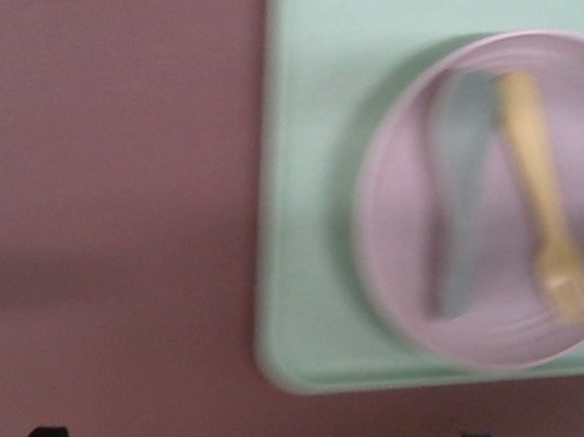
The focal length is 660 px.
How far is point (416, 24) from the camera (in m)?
0.357
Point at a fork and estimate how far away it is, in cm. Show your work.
Position in the image: (564, 283)
Edges: (507, 73), (575, 322)
Apparent size = sqrt((575 - 507)^2 + (322 - 73)^2) = 258 px
Real size ≈ 15.7 cm
Distance = focal length * real size / apparent size = 660 * 15.7 / 258 = 40.2 cm
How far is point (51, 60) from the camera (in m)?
0.321
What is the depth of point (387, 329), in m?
0.394
